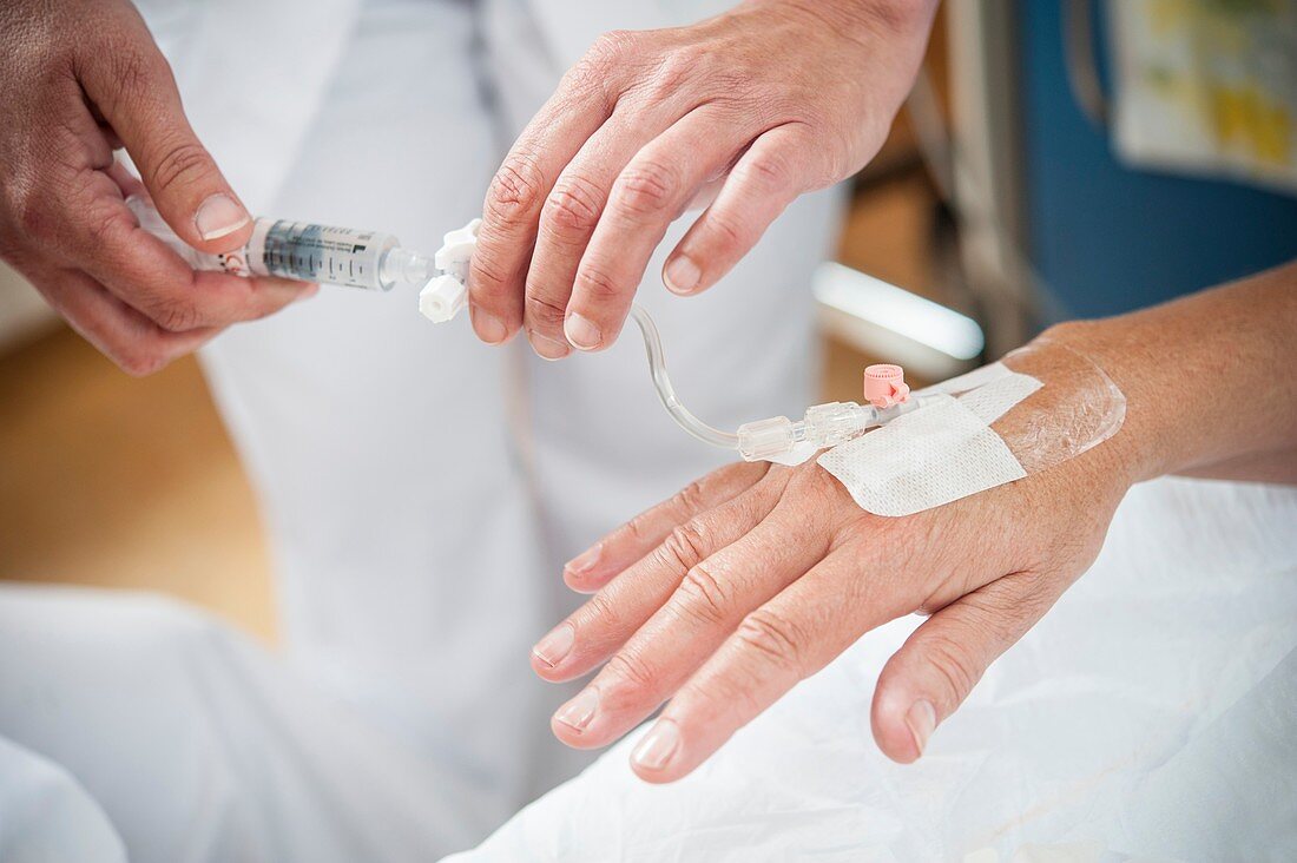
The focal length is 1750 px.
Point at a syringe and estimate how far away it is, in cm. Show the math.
Position in the image: (305, 252)
Endpoints: (142, 226), (440, 270)
Span in pixels = sqrt((440 - 142)**2 + (270 - 226)**2) = 301 px
True span ~ 8.6 cm
Depth = focal length * true span / span in pixels = 1750 * 8.6 / 301 = 50.0 cm
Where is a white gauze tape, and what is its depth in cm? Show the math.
Position in the image: (935, 447)
Endpoints: (850, 491), (1039, 387)
Span in pixels = sqrt((1039 - 850)**2 + (491 - 387)**2) = 216 px
True span ~ 5.7 cm
Depth = focal length * true span / span in pixels = 1750 * 5.7 / 216 = 46.2 cm
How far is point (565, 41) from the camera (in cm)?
62.0
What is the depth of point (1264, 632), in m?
0.464
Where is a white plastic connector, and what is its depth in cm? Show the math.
Position in the image: (804, 432)
Endpoints: (738, 448), (880, 414)
Span in pixels = sqrt((880 - 738)**2 + (448 - 414)**2) = 146 px
True span ~ 4.0 cm
Depth = focal length * true span / span in pixels = 1750 * 4.0 / 146 = 47.9 cm
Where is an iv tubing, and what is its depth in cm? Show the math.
Position in the image: (671, 390)
Endpoints: (631, 305), (723, 448)
Span in pixels = sqrt((723 - 631)**2 + (448 - 305)**2) = 170 px
True span ~ 4.8 cm
Depth = focal length * true span / span in pixels = 1750 * 4.8 / 170 = 49.4 cm
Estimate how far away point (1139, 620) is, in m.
0.473
